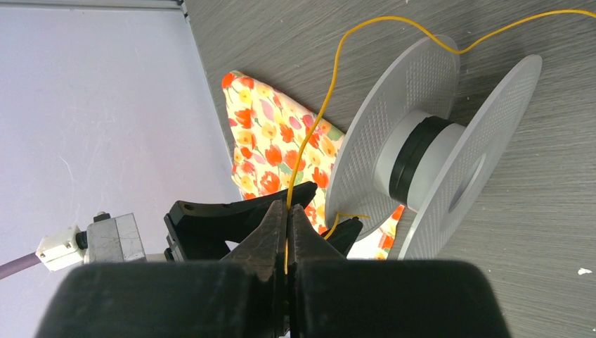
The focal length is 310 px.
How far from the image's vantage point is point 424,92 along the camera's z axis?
9.70 inches

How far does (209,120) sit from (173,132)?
0.319ft

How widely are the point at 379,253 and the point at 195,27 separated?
57.7cm

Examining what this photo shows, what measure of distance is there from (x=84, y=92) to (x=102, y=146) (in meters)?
0.110

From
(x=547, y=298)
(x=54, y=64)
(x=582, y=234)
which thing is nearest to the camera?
(x=582, y=234)

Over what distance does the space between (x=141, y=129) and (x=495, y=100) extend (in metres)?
0.669

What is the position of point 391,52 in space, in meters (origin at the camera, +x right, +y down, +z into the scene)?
(0.114, -0.141, 0.355)

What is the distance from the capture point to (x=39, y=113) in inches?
21.55

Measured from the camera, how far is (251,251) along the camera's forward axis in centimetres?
8.7

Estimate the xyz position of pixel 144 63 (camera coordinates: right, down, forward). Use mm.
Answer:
(-332, -242, 667)

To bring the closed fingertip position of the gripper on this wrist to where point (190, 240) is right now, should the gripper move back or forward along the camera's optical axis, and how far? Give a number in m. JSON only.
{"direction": "forward", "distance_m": 0.066}

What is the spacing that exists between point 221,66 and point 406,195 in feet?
1.656

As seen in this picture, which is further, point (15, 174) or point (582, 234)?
point (15, 174)

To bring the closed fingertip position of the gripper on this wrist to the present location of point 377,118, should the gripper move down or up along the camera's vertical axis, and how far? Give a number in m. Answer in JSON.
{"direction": "up", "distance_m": 0.056}

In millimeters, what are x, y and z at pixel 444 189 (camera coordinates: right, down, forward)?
(88, 10, 177)

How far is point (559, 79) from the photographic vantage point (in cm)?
25.7

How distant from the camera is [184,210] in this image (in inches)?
8.69

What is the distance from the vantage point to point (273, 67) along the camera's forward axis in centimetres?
50.8

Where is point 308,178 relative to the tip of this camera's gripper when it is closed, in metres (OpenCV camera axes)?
(0.026, -0.008, 0.362)

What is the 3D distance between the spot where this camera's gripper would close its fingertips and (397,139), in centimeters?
12.8

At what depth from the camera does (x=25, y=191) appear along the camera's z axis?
53.2 centimetres

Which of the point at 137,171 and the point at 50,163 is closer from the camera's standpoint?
the point at 50,163

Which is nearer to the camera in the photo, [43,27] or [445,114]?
[445,114]

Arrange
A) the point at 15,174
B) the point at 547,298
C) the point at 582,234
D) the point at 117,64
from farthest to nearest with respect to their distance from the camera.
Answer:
the point at 117,64 → the point at 15,174 → the point at 547,298 → the point at 582,234

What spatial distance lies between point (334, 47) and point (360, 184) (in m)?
0.247

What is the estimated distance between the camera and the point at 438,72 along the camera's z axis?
247mm

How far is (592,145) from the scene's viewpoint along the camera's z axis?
0.256 m
